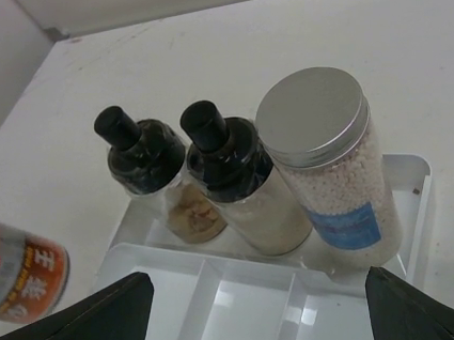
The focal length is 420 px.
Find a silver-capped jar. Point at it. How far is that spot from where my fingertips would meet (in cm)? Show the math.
Where the fingertips would meet: pixel (258, 279), depth: about 14.9 cm
Silver-capped jar: pixel (314, 125), depth: about 20.5 cm
Forward = object depth - fingertip depth = 20.5 - 14.9 = 5.6 cm
Right of the fingertips: about 2.6 cm
Down from the fingertips: about -6.8 cm
Total distance = sqrt(forward^2 + right^2 + down^2) = sqrt(5.6^2 + 2.6^2 + (-6.8)^2) = 9.2 cm
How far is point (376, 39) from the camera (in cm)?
43.8
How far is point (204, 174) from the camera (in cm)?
27.5
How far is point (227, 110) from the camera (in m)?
0.47
